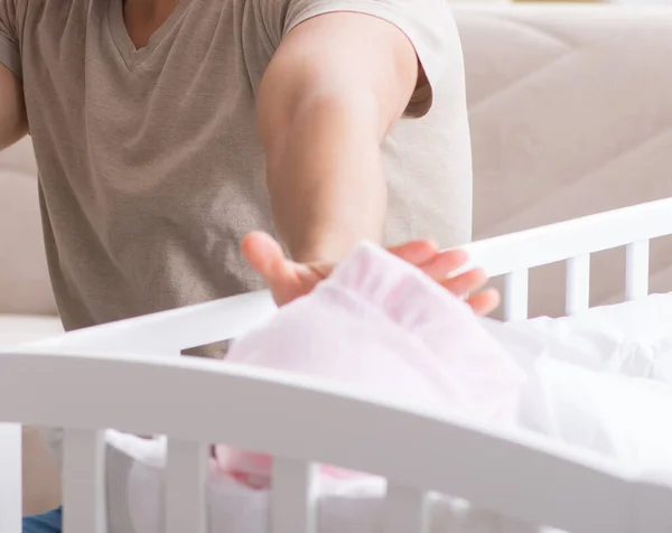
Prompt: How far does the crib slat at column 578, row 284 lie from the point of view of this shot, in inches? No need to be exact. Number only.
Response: 69

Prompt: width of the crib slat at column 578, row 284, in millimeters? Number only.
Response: 23

